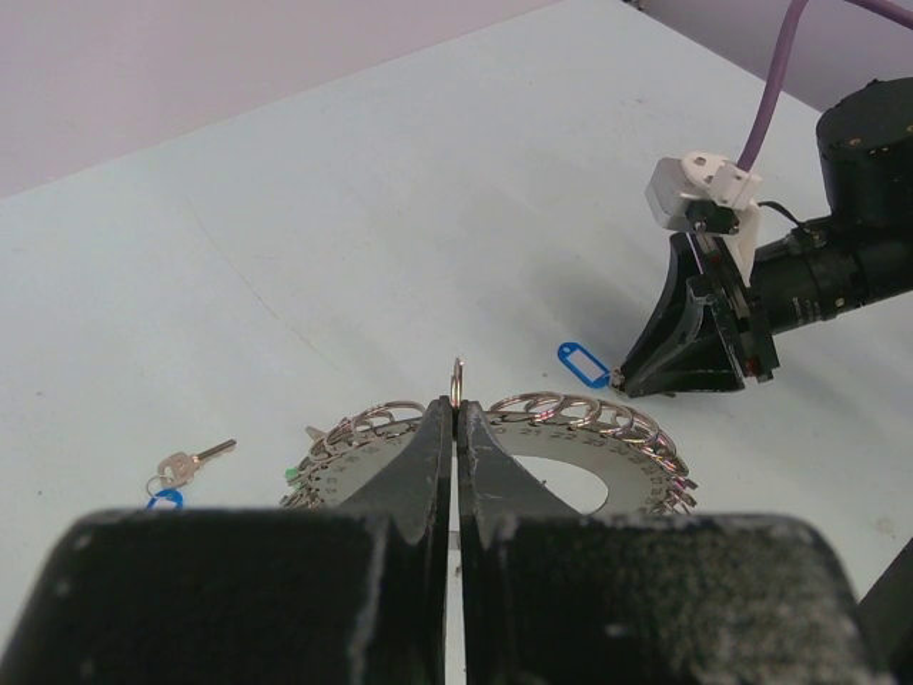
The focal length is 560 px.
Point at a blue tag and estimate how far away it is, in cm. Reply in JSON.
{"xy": [575, 357], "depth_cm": 45.3}
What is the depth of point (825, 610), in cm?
3.0
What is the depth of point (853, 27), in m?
0.664
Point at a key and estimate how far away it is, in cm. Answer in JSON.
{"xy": [179, 467], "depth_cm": 38.7}
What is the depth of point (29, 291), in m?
0.463
